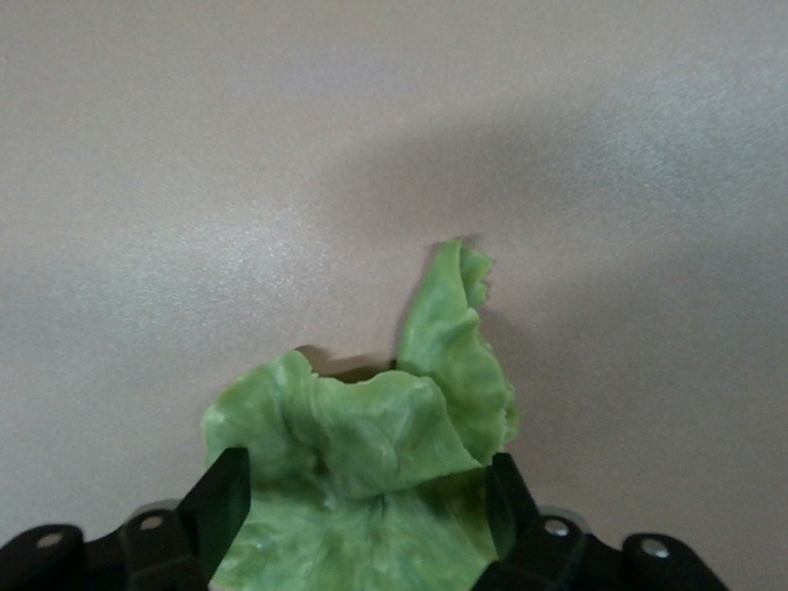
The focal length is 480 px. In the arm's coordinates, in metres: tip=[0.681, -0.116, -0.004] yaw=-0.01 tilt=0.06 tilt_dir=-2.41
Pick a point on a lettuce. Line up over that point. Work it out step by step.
Lettuce: at (358, 457)
Where the gripper would land: (367, 481)
Error right in the picture ≈ 0.000 m
Error up in the picture ≈ 0.020 m
Picture right, in the arm's axes = (cos(yaw), sin(yaw)) = (cos(-0.01), sin(-0.01)) = (1.000, -0.010)
Picture up, in the arm's axes = (-sin(yaw), cos(yaw)) = (0.010, 1.000)
Move = error right · picture right + error up · picture up = 0.000 · (1.000, -0.010) + 0.020 · (0.010, 1.000) = (0.000, 0.020) m
Goal = tip + move = (0.681, -0.116) + (0.000, 0.020) = (0.681, -0.096) m
Length of the move = √(0.000² + 0.020²) = 0.02000 m
Lined up before moving (within 0.02 m)? 0.02000 ≥ 0.02, so no
